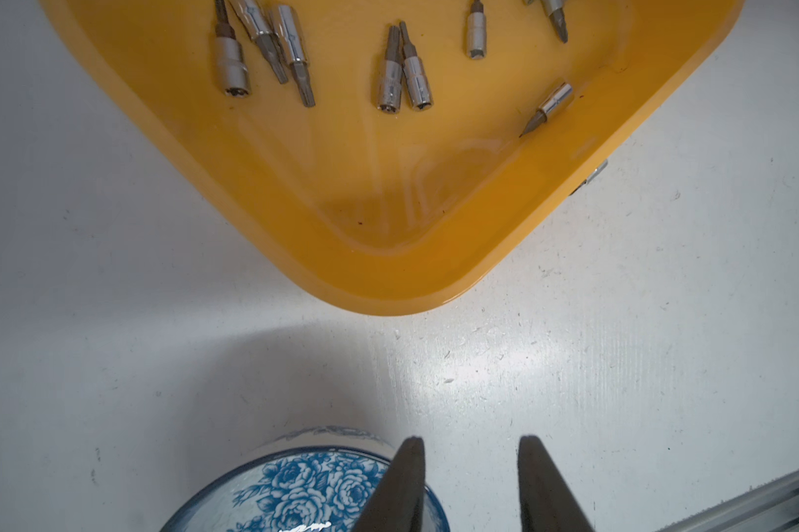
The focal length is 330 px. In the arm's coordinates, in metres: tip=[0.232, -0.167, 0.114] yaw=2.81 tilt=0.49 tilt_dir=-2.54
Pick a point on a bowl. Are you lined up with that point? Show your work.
Bowl: pixel (312, 489)
Where the gripper would land: (391, 330)
Gap right in the image ≈ -0.043 m
Gap up in the image ≈ -0.062 m
Image right, in the arm's axes = (cos(yaw), sin(yaw)) = (cos(2.81), sin(2.81)) = (-0.946, 0.326)
Image up, in the arm's axes = (-sin(yaw), cos(yaw)) = (-0.326, -0.946)
Move = gap right × image right + gap up × image up = -0.043 × (-0.946, 0.326) + (-0.062) × (-0.326, -0.946) = (0.061, 0.045) m
New position = tip + move = (0.232, -0.167) + (0.061, 0.045) = (0.293, -0.122) m
Length of the move = √(0.061² + 0.045²) = 0.076 m
Lined up (within 0.02 m)? 0.076 ≥ 0.02, so no
